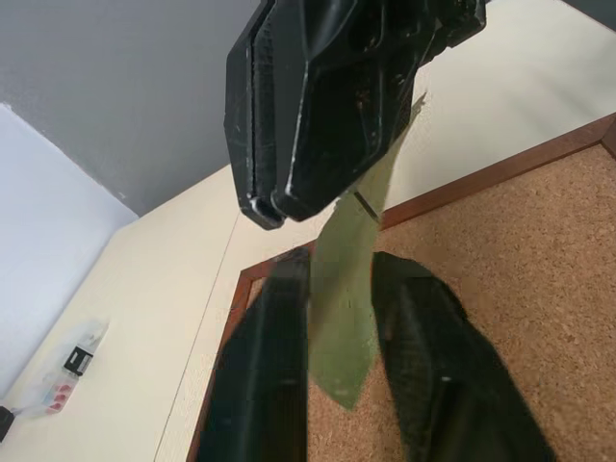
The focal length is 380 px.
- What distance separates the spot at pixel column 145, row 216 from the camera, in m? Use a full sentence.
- In camera coordinates, the spot at pixel column 145, row 216 has a depth of 0.751 m.
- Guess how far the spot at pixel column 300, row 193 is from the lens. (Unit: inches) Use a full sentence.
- The spot at pixel column 300, row 193 sits 2.6 in from the camera.
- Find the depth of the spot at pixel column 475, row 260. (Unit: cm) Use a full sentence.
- The camera sees the spot at pixel column 475, row 260 at a depth of 20.8 cm.
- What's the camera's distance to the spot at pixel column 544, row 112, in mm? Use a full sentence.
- The estimated depth of the spot at pixel column 544, row 112 from the camera is 267 mm.
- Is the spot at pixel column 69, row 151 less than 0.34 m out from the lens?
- No
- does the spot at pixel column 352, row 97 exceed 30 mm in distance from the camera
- Yes
